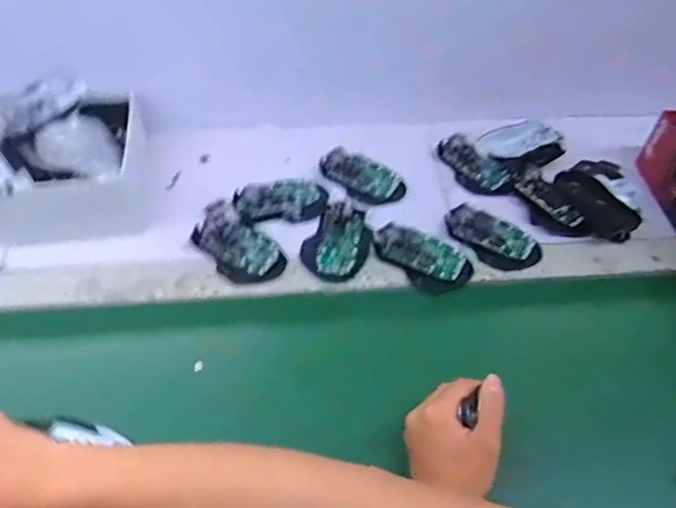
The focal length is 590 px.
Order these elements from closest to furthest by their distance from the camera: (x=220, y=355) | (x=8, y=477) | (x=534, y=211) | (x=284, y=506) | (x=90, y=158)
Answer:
(x=284, y=506), (x=8, y=477), (x=220, y=355), (x=90, y=158), (x=534, y=211)

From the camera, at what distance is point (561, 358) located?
0.681 meters

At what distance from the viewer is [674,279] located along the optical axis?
2.166 ft

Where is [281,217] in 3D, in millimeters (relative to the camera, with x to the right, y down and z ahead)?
(-68, -43, 710)

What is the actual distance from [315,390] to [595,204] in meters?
0.400

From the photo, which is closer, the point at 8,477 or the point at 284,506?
the point at 284,506

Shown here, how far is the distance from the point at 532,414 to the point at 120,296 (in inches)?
19.29

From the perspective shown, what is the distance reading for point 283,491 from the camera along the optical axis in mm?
382

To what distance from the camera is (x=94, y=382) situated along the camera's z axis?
0.546m

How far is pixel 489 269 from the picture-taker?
66.6cm

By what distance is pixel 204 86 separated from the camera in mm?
847

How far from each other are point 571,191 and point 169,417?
1.734ft

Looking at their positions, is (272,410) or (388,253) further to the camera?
(388,253)

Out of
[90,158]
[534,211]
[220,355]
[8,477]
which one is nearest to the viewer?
[8,477]

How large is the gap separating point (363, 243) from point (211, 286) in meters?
0.179

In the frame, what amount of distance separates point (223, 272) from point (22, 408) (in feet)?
0.757

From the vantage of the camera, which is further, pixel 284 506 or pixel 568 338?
pixel 568 338

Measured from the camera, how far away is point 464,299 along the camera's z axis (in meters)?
0.657

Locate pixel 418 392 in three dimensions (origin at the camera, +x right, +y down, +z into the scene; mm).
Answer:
(87, 151, 643)

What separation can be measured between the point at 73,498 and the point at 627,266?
60.6cm

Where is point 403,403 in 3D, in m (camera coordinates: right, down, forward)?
(0.070, 0.161, 0.636)

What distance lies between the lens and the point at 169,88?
0.838 metres

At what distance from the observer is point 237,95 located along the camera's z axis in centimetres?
85.6
